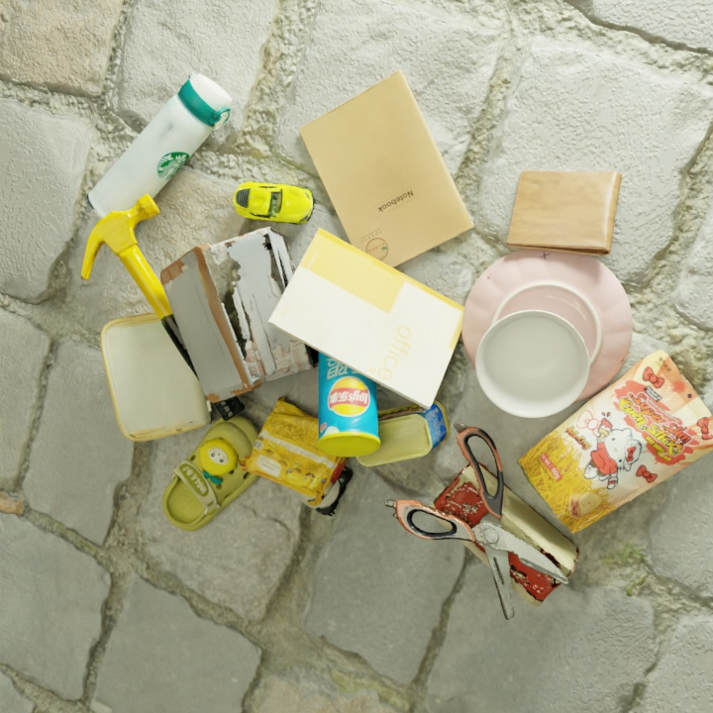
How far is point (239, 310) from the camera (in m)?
1.01
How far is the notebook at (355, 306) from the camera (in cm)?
104.3
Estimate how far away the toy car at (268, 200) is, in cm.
113.6
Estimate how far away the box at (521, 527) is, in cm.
105.8
